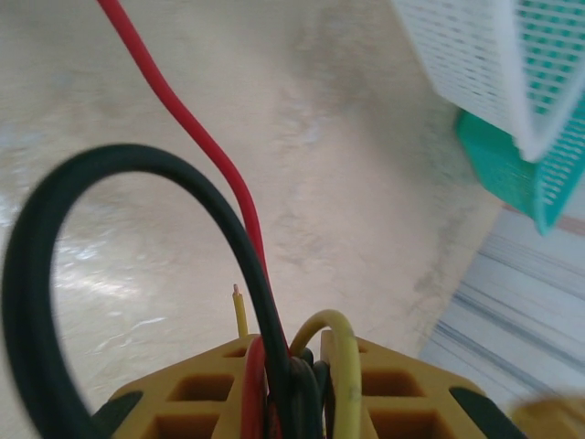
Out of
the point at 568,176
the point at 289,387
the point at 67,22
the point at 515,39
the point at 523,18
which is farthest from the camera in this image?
the point at 568,176

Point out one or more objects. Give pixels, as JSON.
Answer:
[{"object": "yellow wire", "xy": [340, 347]}, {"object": "red wire", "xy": [175, 101]}]

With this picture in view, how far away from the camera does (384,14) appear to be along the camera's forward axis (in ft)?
0.86

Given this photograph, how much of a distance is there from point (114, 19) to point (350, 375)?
0.539ft

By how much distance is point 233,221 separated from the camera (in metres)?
0.07

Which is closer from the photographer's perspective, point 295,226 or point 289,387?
point 289,387

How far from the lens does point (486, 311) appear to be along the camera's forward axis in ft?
2.35

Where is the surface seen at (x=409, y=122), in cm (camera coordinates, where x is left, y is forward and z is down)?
(-11.7, 34.4, -9.2)

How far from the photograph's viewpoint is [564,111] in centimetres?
30.6

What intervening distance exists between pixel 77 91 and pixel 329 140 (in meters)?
0.17

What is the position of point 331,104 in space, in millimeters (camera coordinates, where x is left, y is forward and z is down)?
(-31, 263, -83)

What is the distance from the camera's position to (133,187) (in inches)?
7.41

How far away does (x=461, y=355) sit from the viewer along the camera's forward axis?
2.359 ft

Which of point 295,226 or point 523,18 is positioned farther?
point 523,18

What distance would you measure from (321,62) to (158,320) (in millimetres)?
204

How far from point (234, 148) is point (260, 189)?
40 millimetres

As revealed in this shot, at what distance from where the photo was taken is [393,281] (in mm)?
470

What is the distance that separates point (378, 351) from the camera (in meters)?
0.08
